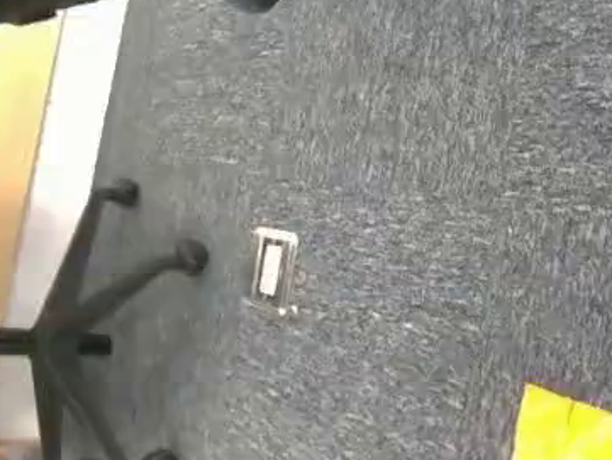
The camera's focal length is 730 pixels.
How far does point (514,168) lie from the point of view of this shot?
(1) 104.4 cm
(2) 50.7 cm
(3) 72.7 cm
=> 3
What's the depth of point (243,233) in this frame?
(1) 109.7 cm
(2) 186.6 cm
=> 1
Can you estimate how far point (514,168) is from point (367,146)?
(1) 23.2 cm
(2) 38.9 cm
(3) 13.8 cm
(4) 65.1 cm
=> 1
